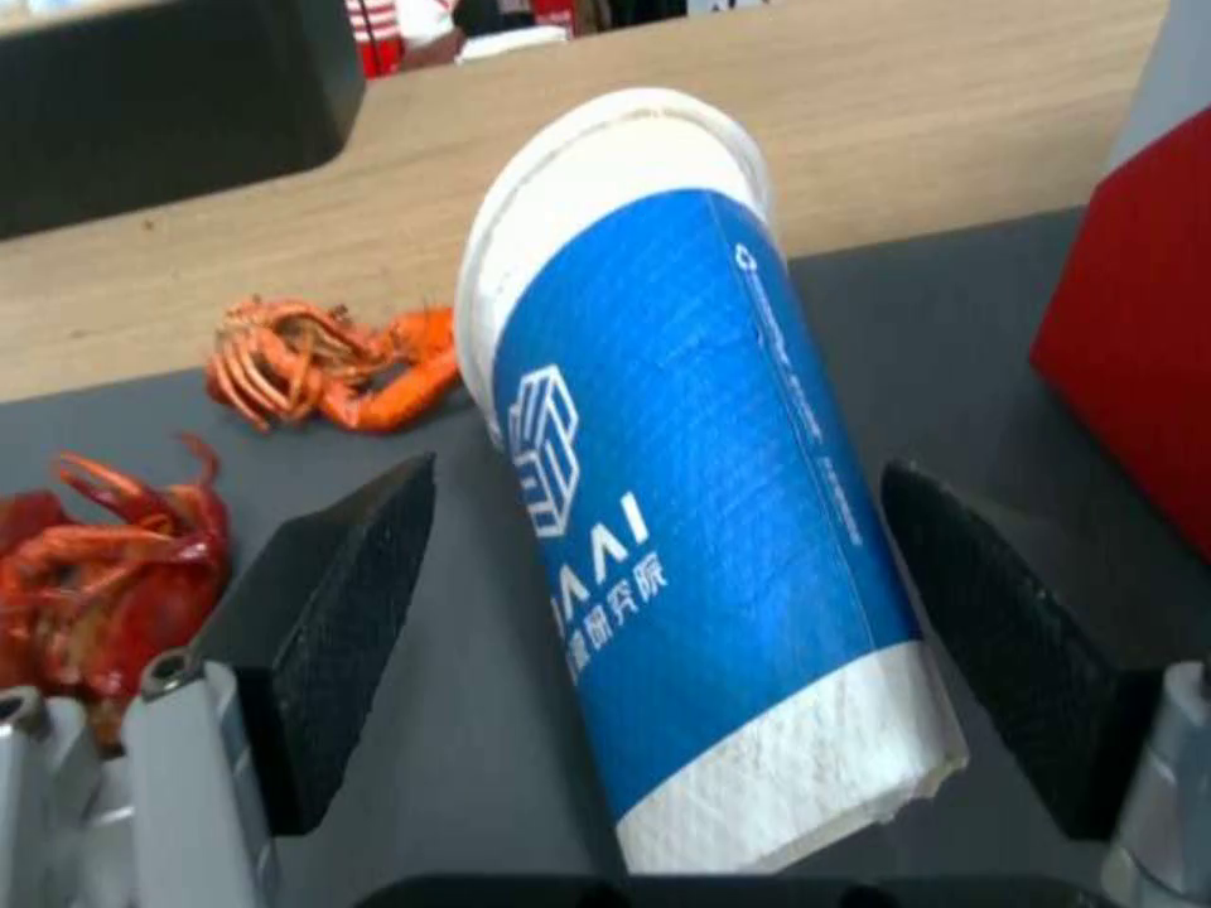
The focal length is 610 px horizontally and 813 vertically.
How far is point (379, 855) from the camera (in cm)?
14.4
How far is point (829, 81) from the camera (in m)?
0.340
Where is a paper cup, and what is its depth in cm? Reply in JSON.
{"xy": [686, 492], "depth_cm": 11.0}
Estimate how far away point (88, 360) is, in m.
0.289
